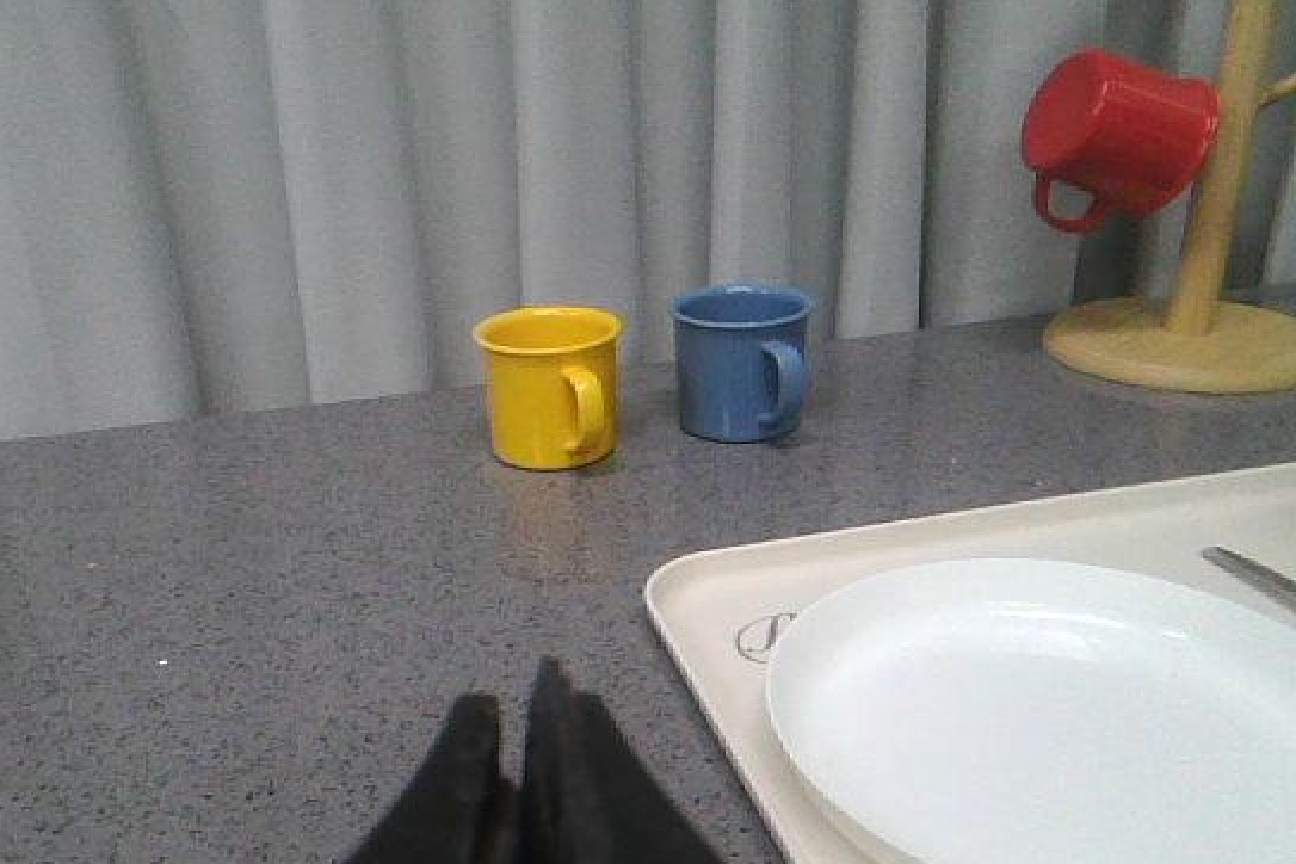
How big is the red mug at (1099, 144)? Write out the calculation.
Real span ≈ 9.3 cm
Edges: (1024, 122), (1196, 173)
Span in the image = √((1196 - 1024)² + (173 - 122)²) = 179 px
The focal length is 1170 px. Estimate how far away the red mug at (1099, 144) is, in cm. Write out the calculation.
Depth = focal length × real span / span in the image = 1170 × 9.3 / 179 = 60.8 cm
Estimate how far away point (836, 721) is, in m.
0.40
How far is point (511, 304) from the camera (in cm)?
74.8
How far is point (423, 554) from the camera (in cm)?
53.7
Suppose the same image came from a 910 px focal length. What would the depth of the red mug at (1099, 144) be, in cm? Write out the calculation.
Depth = focal length × real span / span in the image = 910 × 9.3 / 179 = 47.3 cm
